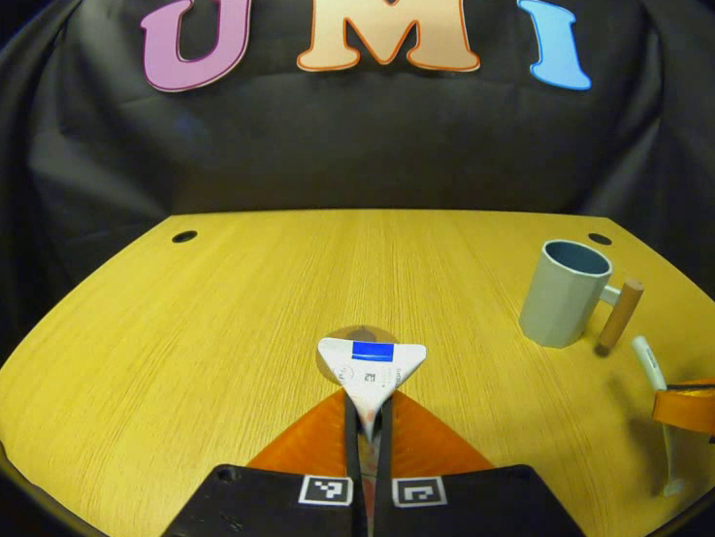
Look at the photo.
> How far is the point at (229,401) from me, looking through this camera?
0.225 metres.
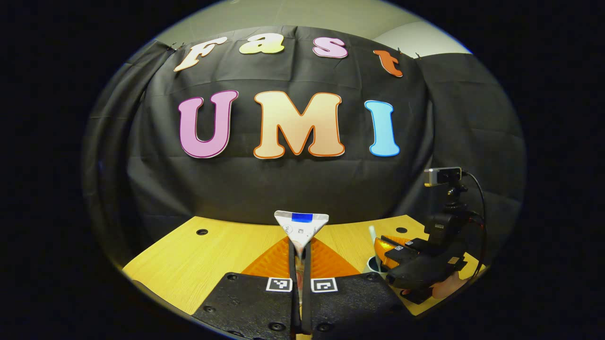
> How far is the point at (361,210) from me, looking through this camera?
0.592 metres.
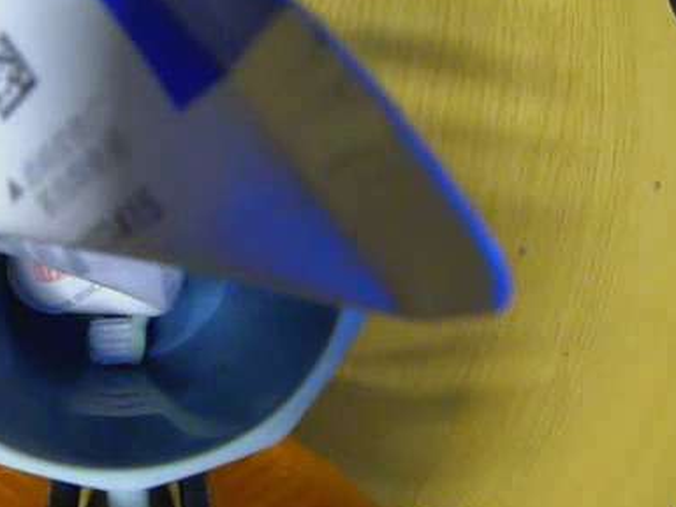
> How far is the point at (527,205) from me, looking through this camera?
0.218 metres.
